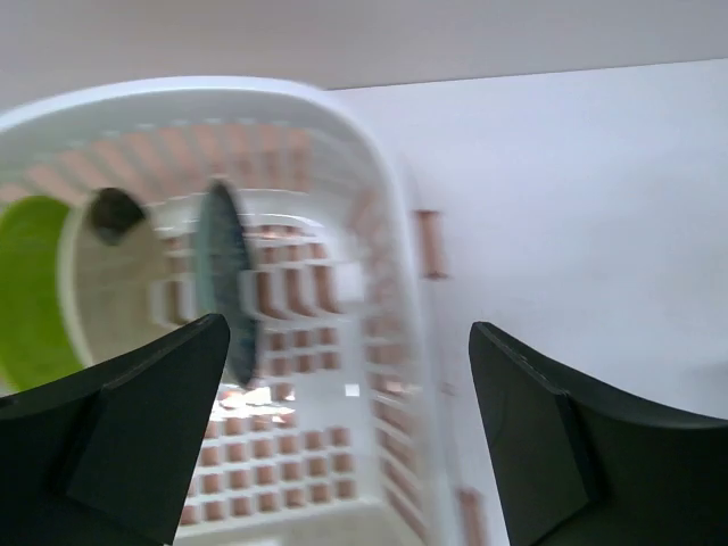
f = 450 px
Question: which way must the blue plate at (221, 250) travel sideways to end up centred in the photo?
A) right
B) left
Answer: A

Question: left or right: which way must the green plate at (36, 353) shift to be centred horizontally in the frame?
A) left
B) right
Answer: B

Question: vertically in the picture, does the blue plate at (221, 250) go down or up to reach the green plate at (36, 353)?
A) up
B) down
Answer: B

